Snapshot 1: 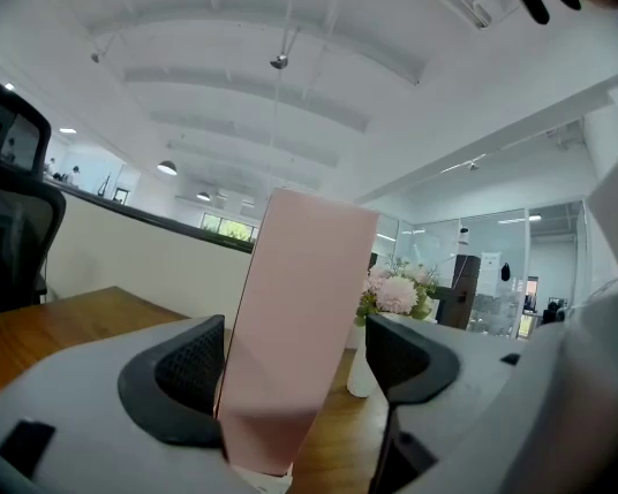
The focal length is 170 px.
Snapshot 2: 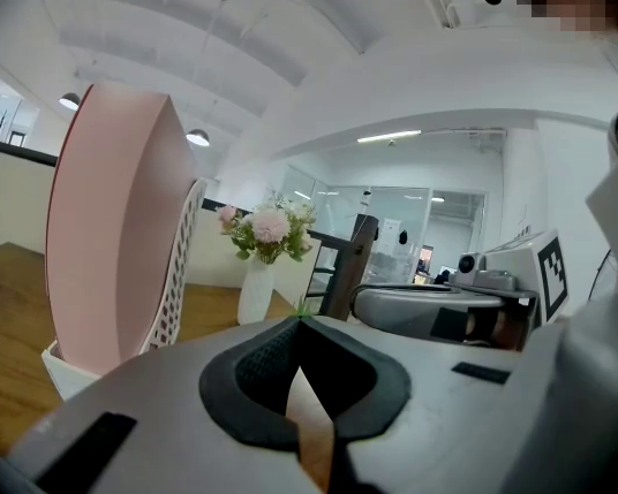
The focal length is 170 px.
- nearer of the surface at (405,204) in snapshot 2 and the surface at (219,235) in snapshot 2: the surface at (219,235) in snapshot 2
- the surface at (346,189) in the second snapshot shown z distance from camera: 151.8 in
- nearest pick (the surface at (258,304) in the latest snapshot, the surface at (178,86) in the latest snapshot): the surface at (258,304) in the latest snapshot
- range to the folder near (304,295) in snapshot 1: 3.2 in
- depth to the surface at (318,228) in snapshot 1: 3.3 in
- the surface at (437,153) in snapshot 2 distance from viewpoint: 92.8 in
